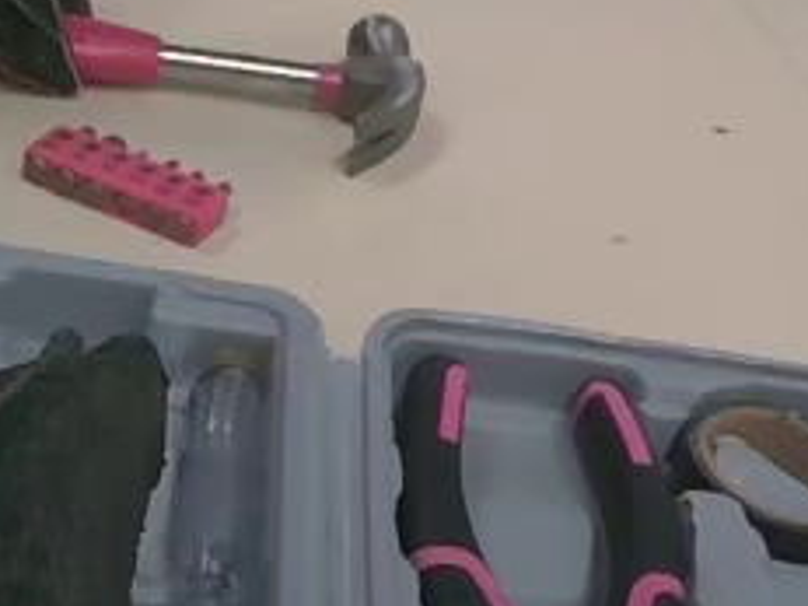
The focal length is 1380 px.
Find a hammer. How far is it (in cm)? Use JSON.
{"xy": [376, 85], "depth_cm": 38.9}
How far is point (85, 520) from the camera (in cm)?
8.4
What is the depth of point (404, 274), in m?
0.34
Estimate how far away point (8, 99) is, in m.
0.36
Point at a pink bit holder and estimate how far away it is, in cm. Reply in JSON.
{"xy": [96, 169], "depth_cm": 32.9}
